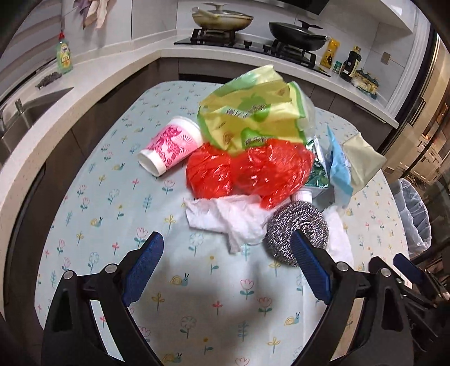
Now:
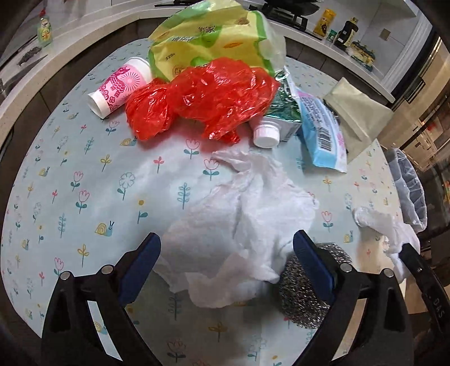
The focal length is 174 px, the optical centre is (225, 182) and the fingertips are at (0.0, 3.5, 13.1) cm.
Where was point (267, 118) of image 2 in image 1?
[305, 187]
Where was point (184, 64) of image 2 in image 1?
[233, 133]
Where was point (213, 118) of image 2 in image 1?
[270, 194]
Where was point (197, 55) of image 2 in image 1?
[247, 126]
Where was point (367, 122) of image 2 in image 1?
[364, 169]
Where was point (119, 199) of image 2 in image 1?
[191, 255]
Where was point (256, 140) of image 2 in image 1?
[296, 203]
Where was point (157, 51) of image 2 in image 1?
[209, 118]
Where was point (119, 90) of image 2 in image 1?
[175, 153]
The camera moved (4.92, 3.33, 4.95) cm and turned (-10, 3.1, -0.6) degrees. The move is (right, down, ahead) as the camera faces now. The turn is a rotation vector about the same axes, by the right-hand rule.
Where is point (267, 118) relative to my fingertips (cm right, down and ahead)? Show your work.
In image 1: (305, 187)
Lens distortion: too large to triangulate
Depth ~ 15.9 cm
Right of the camera ~ 4.2 cm
Down from the camera ~ -6.3 cm
Offset = (right, down, depth) - fingertips = (4.2, -6.3, 15.9) - (0.0, 3.5, 13.1) = (4.2, -9.8, 2.8) cm
Would the fingertips close on that exact spot? no
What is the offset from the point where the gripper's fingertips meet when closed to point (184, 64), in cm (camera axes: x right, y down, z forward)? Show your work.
In image 1: (233, 133)
Lens distortion: too large to triangulate
Depth ~ 16.4 cm
Right of the camera ~ -4.9 cm
Down from the camera ~ -13.8 cm
Offset = (right, down, depth) - fingertips = (-4.9, -13.8, 16.4) - (0.0, 3.5, 13.1) = (-4.9, -17.3, 3.3) cm
Would the fingertips close on that exact spot? no
